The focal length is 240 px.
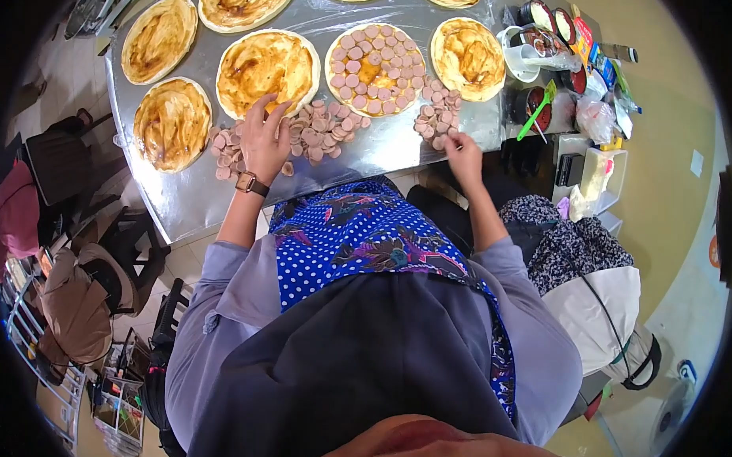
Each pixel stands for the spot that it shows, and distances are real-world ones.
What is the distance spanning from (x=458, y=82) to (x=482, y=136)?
15.5 centimetres

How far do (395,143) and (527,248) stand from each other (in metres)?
0.458

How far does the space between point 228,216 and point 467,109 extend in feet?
1.777

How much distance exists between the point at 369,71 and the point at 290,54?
0.521 ft

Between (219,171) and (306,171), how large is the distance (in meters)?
0.191

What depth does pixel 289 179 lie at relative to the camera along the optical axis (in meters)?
0.487

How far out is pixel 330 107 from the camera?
1.425 feet

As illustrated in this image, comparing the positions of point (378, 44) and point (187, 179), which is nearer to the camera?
point (378, 44)

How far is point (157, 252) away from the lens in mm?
1154

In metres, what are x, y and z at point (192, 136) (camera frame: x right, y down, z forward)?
(-0.351, -0.186, 0.370)

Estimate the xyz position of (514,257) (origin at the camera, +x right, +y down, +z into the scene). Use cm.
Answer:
(26.6, 5.3, 37.6)

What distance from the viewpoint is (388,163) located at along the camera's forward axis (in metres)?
0.526

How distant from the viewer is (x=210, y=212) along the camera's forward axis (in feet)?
1.551

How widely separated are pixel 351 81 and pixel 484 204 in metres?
0.344

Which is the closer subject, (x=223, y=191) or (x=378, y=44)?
(x=378, y=44)

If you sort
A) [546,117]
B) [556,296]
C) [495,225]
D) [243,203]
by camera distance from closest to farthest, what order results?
[243,203]
[495,225]
[556,296]
[546,117]

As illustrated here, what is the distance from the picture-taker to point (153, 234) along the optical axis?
40.38 inches

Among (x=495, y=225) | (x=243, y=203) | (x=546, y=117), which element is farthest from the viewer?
(x=546, y=117)

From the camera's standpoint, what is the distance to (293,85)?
0.387 m

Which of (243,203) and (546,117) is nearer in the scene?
(243,203)

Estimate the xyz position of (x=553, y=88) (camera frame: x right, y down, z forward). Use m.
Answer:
(0.559, -0.419, 0.467)

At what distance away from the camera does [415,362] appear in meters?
0.150

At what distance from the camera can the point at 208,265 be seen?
328 mm
